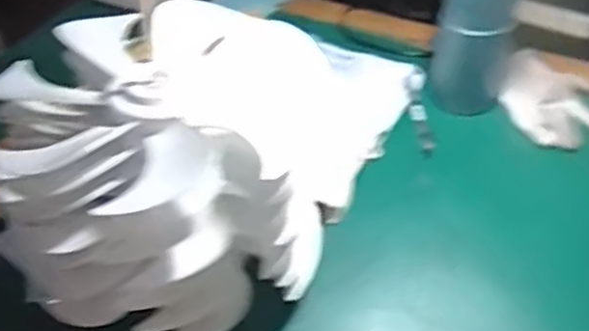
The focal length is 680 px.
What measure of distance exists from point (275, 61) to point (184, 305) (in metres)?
0.255

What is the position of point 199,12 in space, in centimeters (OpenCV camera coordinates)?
(-8.9, -14.4, 63.3)

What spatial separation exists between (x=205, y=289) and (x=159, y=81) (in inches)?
6.78

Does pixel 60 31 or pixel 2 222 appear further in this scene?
pixel 2 222

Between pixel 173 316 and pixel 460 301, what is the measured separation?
0.907 feet

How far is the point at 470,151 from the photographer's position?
0.767 m

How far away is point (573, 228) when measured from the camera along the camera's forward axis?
2.339ft

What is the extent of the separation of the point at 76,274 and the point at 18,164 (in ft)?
0.378

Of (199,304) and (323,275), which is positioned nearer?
(199,304)

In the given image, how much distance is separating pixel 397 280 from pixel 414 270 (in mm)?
22

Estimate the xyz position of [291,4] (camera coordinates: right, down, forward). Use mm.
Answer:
(-5, -241, 1018)

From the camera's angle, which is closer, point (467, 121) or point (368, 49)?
point (467, 121)

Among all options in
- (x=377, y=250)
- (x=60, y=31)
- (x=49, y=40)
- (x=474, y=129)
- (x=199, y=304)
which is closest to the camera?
(x=199, y=304)

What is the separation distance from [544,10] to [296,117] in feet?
1.424

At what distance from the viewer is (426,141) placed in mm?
773

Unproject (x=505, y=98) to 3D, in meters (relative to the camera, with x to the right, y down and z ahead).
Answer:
(0.243, -0.077, 0.805)

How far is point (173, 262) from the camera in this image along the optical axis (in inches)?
19.90

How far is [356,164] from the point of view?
28.64 inches

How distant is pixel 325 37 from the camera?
0.916 metres

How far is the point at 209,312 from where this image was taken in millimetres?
545

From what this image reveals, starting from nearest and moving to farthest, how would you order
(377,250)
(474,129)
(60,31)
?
(60,31) < (377,250) < (474,129)

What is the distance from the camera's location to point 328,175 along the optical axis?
2.296 ft

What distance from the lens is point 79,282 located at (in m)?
0.580
